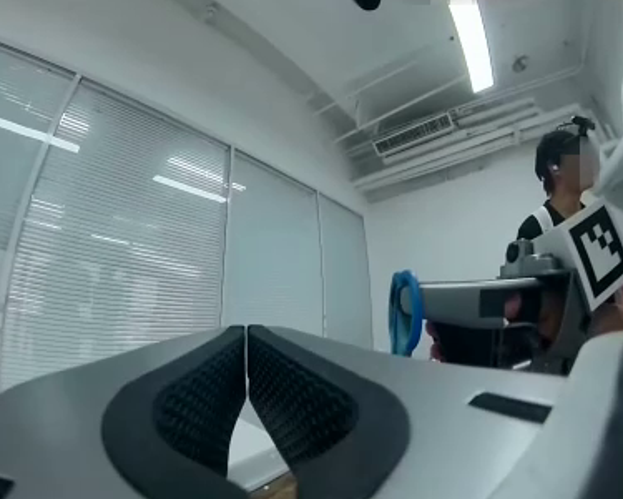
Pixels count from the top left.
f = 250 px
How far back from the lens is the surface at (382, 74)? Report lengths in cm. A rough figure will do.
238 cm
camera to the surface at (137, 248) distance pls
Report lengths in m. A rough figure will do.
1.02 m
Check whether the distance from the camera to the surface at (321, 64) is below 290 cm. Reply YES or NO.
YES
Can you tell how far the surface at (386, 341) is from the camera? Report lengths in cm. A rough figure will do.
321 cm
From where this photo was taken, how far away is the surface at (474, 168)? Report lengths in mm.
3192 mm
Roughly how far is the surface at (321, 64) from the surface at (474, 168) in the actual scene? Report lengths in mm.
2479 mm
